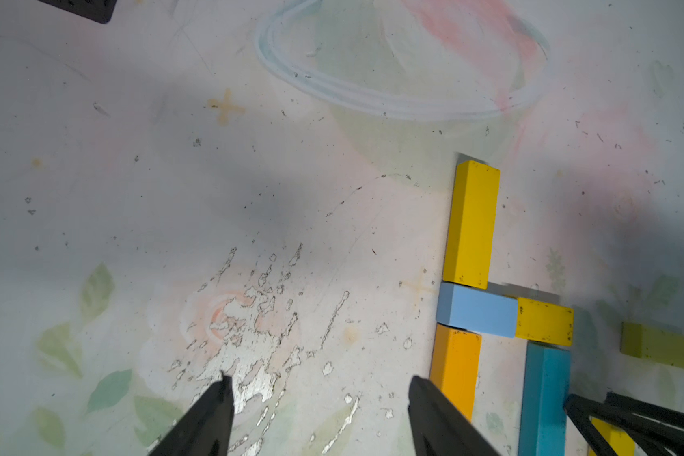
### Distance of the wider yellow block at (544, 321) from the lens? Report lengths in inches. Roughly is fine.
9 in

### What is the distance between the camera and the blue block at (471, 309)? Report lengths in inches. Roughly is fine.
8 in

